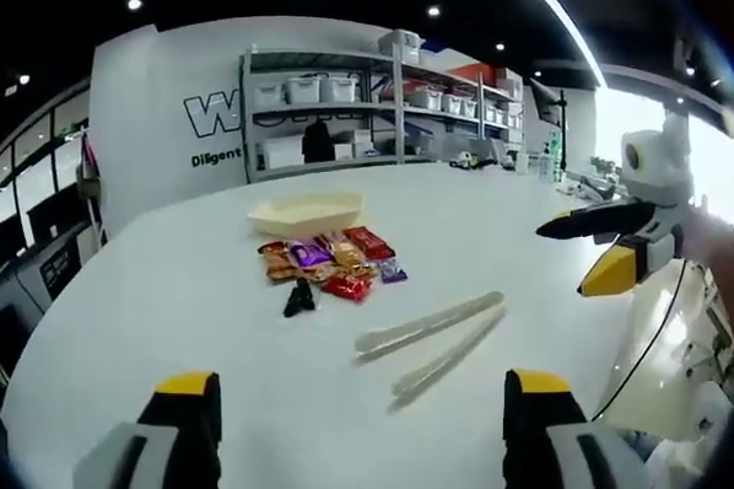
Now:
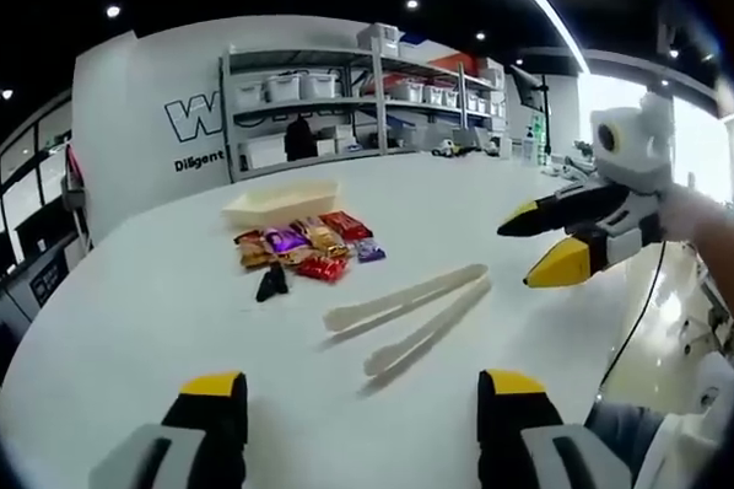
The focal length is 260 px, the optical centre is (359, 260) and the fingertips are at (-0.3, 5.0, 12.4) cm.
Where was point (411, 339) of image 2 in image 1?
[435, 363]
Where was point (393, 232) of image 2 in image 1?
[414, 252]
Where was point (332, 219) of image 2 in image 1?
[355, 235]
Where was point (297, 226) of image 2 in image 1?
[321, 241]
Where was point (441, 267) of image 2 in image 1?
[460, 294]
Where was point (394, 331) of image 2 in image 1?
[419, 355]
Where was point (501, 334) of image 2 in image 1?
[514, 357]
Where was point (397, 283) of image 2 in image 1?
[419, 308]
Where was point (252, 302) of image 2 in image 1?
[278, 317]
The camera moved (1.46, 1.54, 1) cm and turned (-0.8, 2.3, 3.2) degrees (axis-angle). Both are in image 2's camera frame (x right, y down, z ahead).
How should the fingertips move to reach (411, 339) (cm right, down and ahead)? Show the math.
Same point in image 1: (435, 363)
Lens distortion: too large to triangulate
Depth by eye ≈ 15.7 cm
Right of the camera ≈ 3.3 cm
Down from the camera ≈ 5.0 cm
Offset = (right, down, depth) - fingertips = (3.3, 5.0, 15.7) - (-0.3, 5.0, 12.4) = (3.6, 0.0, 3.3) cm
Is that point where the fingertips would close? no
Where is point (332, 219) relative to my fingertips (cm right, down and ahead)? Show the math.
Same point in image 1: (355, 235)
Lens distortion: small
Corrected for the turn = (355, 235) rotated by (0.8, -2.3, -3.2) degrees = (343, 232)
Shift in y = 232 - 219 = 13 px
Pixels from centre = 232 - 260 = -28 px
Depth = (focal length × move down - pixels from centre × move ahead) / shift = (260 × 1.54 - (-28) × 1) / 13 = (400.4 - (-28)) / 13 = 428.4 / 13 = 33.0 cm
Right of the camera ≈ -3.6 cm
Down from the camera ≈ -5.3 cm
Offset = (right, down, depth) - fingertips = (-3.6, -5.3, 33.0) - (-0.3, 5.0, 12.4) = (-3.3, -10.3, 20.6) cm
Is that point where the fingertips would close? no
